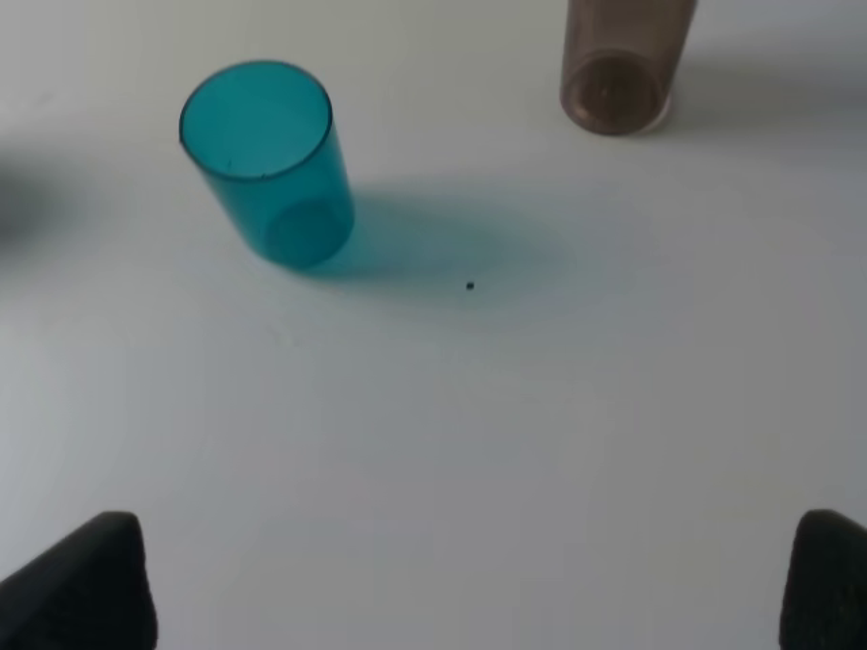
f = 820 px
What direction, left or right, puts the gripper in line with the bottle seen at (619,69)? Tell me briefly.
Right for the bottle seen at (619,69).

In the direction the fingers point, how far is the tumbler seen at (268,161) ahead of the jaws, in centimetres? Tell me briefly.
Close to 36.8 cm.

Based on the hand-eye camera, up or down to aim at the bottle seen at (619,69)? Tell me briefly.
Up.

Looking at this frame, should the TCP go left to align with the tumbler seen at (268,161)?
yes

